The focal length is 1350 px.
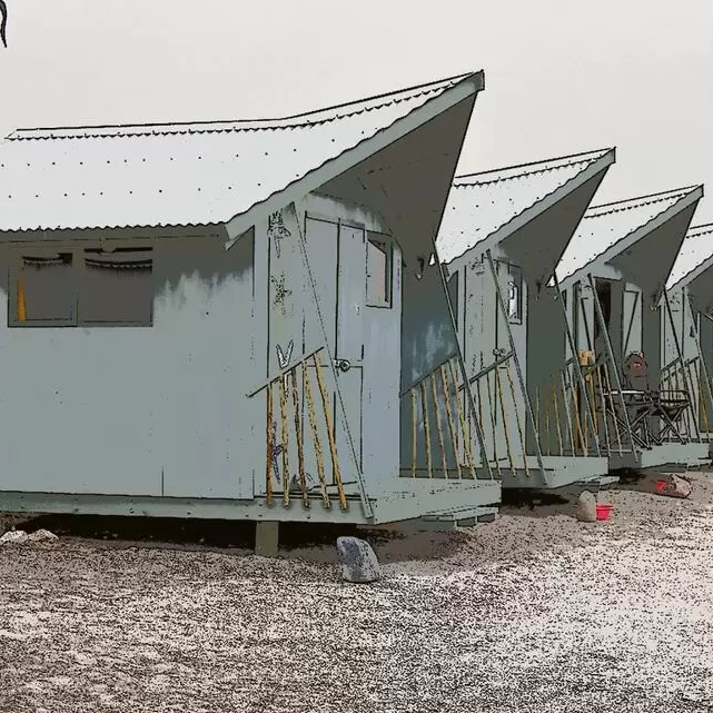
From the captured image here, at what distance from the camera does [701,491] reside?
52.1ft

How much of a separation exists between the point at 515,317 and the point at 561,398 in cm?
151

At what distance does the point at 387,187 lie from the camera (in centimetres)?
1123

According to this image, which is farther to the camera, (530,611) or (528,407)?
(528,407)

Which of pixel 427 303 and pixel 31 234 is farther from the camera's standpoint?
pixel 427 303

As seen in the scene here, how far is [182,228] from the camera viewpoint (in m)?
9.10

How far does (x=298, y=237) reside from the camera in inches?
378

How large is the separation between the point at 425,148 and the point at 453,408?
122 inches

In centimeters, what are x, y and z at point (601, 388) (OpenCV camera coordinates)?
(269, 35, 1491)

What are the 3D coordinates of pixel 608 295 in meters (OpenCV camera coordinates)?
(3.23, -0.78, 17.32)

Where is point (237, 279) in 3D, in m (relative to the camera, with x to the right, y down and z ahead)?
(-0.83, -0.54, 9.44)

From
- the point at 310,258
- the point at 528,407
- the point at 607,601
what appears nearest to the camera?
the point at 607,601

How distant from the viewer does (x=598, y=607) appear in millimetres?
8348

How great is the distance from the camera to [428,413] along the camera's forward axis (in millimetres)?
12886

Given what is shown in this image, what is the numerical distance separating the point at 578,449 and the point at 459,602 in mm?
7271

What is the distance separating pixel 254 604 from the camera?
26.2 ft

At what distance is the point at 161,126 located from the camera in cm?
1143

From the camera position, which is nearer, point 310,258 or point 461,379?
point 310,258

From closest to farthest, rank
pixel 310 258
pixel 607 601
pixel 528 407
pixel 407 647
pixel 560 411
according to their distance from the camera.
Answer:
1. pixel 407 647
2. pixel 607 601
3. pixel 310 258
4. pixel 528 407
5. pixel 560 411

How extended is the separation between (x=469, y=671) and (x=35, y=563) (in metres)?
3.66

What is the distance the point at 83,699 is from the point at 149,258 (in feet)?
14.8

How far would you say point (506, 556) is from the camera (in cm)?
1031

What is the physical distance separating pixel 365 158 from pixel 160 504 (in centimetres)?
291
